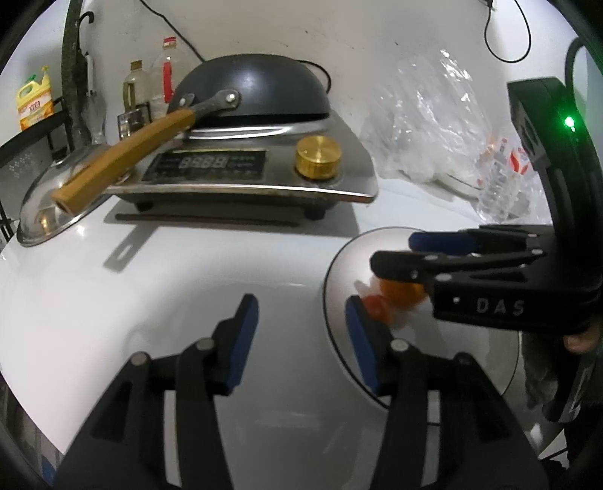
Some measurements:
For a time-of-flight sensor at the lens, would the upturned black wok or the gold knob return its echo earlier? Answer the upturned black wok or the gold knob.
the gold knob

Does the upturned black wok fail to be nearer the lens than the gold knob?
yes

